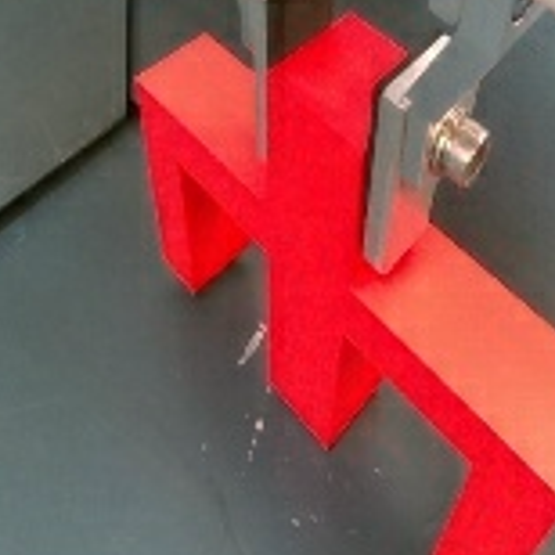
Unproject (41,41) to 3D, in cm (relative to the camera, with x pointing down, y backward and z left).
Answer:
(-8.3, -27.0, 11.0)

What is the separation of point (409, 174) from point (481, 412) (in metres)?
0.046

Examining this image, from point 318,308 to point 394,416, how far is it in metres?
0.059

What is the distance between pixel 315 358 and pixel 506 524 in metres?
0.068

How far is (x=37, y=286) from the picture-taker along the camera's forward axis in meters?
0.242

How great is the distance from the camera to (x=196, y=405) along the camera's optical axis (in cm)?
21.0

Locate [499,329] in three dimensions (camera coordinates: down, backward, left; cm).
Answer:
(1.0, -14.3, -5.7)

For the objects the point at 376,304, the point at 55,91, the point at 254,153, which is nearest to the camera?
the point at 376,304

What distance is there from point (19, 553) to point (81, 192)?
0.432 feet

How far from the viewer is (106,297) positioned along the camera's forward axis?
0.238 m

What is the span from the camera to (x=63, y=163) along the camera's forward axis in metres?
0.277

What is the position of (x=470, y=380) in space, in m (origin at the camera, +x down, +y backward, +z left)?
(0.019, -0.135, -0.047)

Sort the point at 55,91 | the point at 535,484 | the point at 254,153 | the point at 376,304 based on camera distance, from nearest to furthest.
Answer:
the point at 535,484 < the point at 376,304 < the point at 254,153 < the point at 55,91

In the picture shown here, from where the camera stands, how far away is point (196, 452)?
200mm

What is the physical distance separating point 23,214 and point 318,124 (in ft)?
0.603

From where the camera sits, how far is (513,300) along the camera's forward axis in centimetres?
14.7

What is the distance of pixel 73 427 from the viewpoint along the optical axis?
0.206m

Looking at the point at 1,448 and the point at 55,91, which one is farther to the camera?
the point at 55,91

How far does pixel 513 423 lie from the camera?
0.129 metres

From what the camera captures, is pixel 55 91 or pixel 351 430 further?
pixel 55 91

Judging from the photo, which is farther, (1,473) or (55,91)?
(55,91)

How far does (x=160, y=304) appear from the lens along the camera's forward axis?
0.235 meters

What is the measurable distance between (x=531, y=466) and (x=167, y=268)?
164 millimetres
